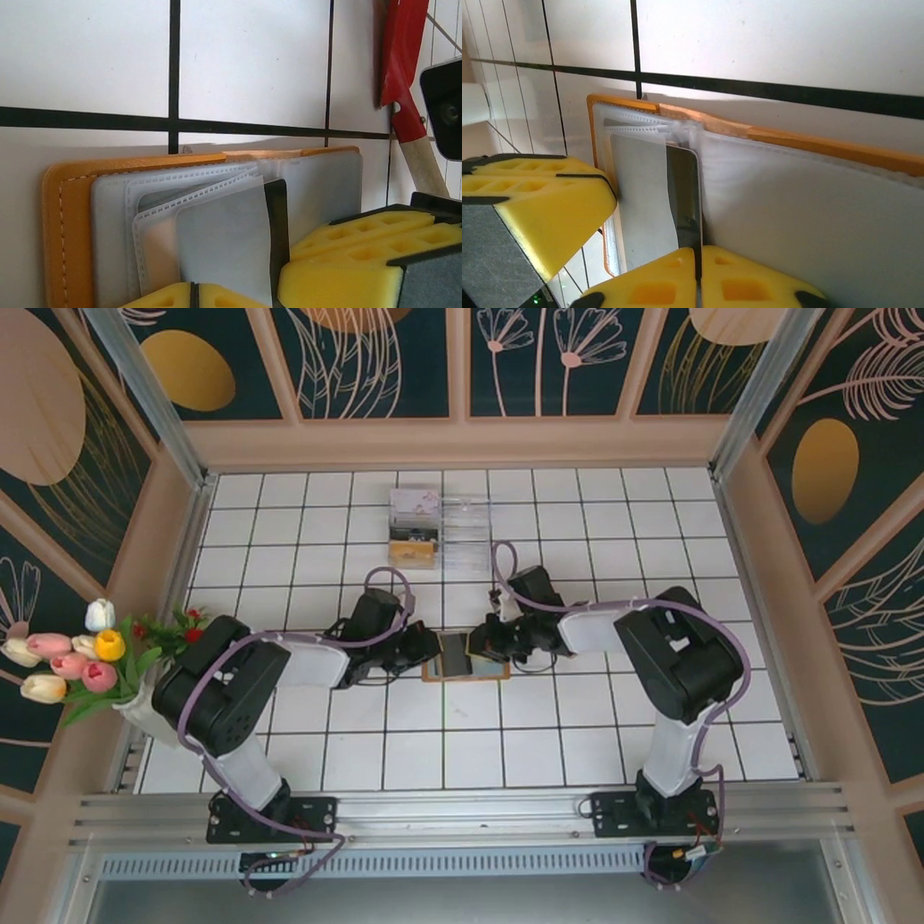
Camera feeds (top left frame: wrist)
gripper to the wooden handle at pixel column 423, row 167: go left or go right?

Right.

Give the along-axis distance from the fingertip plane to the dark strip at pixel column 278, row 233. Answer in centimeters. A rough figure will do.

4 centimeters.

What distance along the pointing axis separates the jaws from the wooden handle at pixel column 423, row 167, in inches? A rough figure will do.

6 inches.

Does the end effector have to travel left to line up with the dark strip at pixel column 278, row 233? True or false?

False.

